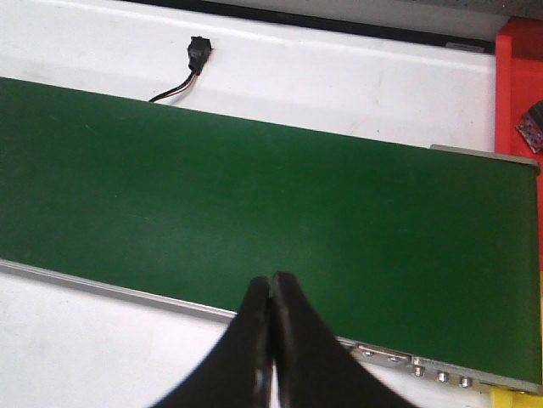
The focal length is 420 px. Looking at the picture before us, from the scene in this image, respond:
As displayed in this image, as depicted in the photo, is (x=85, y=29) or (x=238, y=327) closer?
(x=238, y=327)

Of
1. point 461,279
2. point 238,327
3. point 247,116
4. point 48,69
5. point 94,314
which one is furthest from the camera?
point 48,69

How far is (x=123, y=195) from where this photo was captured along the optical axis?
0.310m

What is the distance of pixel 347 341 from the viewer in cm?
26.2

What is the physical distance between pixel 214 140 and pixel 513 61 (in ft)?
1.061

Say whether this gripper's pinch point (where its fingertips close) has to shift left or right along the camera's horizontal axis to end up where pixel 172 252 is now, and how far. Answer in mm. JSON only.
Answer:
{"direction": "left", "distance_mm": 70}

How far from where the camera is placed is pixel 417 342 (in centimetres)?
25.9

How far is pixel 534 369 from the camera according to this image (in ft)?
0.820

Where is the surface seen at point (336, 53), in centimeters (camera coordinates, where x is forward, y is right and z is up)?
(44.8, 7.2, 15.0)

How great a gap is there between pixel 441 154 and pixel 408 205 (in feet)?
0.162

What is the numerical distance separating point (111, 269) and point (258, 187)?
116 mm

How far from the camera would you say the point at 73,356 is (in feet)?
1.079

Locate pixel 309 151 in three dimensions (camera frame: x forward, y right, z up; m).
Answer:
(0.318, 0.031, 0.032)

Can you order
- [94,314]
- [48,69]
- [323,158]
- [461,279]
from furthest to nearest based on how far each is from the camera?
[48,69]
[94,314]
[323,158]
[461,279]

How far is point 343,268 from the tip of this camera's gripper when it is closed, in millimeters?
171

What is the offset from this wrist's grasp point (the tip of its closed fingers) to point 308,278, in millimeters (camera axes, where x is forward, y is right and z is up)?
(162, 23, -24)

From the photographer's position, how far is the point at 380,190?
0.302 m

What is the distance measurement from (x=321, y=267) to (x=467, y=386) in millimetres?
113

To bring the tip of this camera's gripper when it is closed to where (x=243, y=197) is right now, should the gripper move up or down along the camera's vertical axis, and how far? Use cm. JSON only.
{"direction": "up", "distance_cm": 2.9}

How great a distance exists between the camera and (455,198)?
0.298 m

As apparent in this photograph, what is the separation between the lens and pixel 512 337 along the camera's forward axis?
0.848 feet

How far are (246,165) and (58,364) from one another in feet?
0.697

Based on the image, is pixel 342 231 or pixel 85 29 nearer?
pixel 342 231

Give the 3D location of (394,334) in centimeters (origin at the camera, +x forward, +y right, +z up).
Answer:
(26.1, 7.8, -8.7)

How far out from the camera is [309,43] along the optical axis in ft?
1.498

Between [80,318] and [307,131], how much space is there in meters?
0.237
